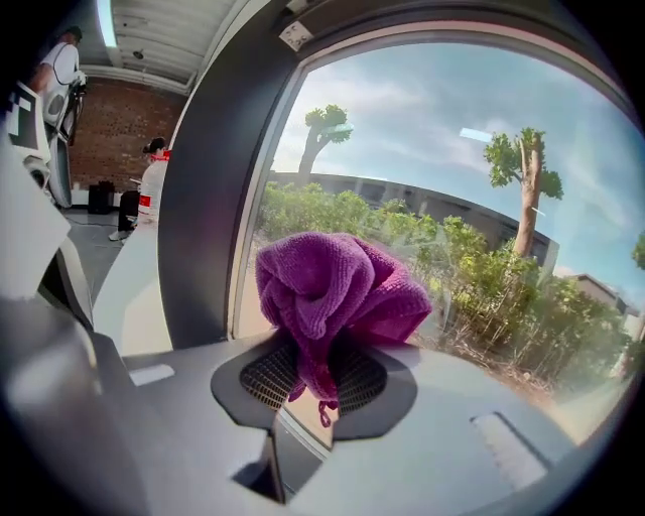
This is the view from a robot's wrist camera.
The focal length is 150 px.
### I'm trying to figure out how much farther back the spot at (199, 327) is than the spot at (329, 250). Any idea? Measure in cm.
15.3cm

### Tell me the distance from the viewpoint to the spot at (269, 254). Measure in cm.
8.4cm

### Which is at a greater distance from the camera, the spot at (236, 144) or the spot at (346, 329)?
the spot at (236, 144)

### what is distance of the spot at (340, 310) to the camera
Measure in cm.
7.8cm

